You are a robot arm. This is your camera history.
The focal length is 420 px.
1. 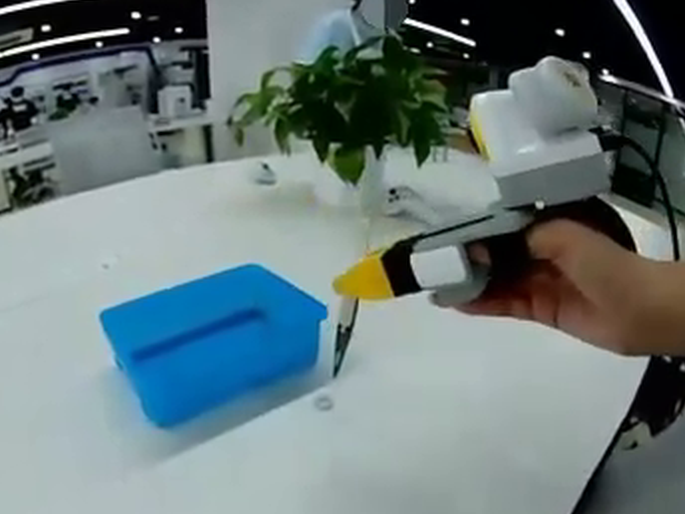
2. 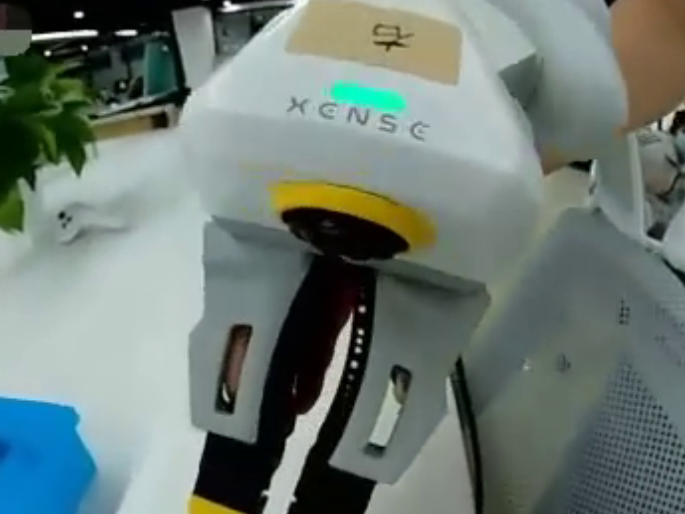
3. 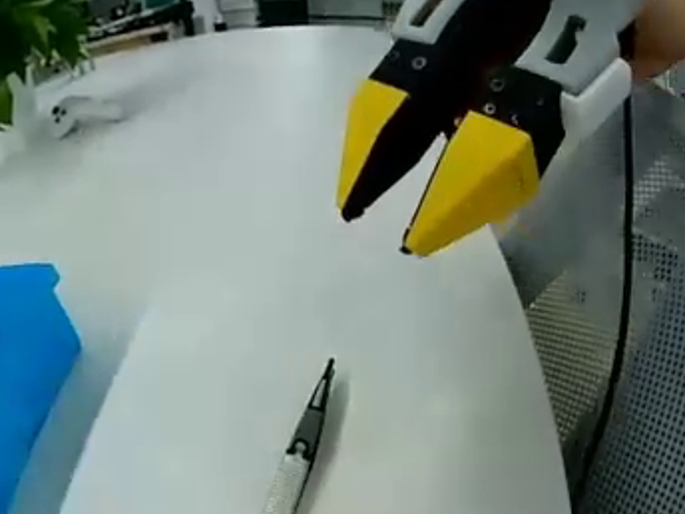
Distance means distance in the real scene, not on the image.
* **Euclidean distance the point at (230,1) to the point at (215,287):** 638.4 cm.
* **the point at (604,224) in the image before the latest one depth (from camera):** 24.3 cm.
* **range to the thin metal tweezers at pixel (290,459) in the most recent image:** 14.3 cm.
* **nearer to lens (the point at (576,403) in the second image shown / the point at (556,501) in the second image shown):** The point at (556,501) in the second image shown.
